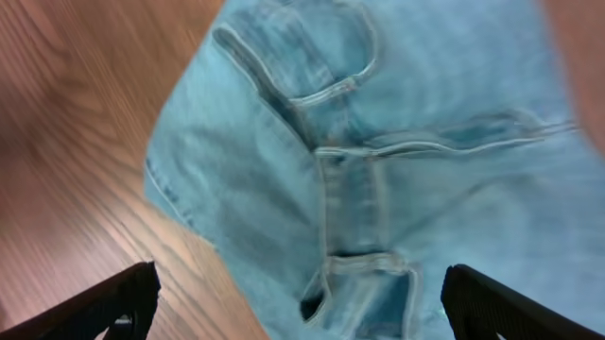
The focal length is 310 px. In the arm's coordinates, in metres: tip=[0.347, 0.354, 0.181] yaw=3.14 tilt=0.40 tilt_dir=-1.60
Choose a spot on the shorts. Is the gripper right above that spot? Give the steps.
Shorts: at (379, 170)
Going straight down, the gripper lands at: (298, 202)
Error right in the picture ≈ 0.072 m
Error up in the picture ≈ 0.029 m
Picture right, in the arm's axes = (cos(yaw), sin(yaw)) = (cos(3.14), sin(3.14)) = (-1.000, 0.002)
Picture up, in the arm's axes = (-sin(yaw), cos(yaw)) = (-0.002, -1.000)
Move = error right × picture right + error up × picture up = 0.072 × (-1.000, 0.002) + 0.029 × (-0.002, -1.000) = (-0.072, -0.029) m
Goal = tip + move = (0.347, 0.354) + (-0.072, -0.029) = (0.275, 0.325) m
Distance to move = √((-0.072)² + (-0.029)²) = 0.078 m
Lined up (within 0.02 m)? 0.078 ≥ 0.02, so no
